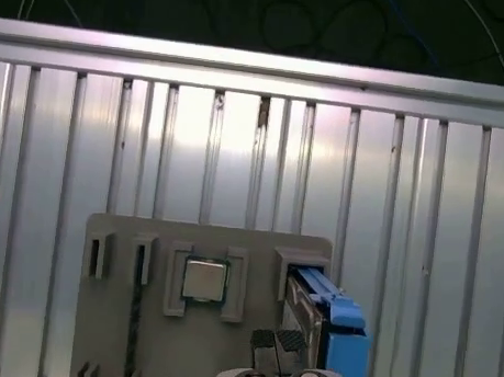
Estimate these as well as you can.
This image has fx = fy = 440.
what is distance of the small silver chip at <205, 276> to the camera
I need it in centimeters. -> 35.2cm or so.
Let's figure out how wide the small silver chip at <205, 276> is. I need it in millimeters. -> Around 33mm across.
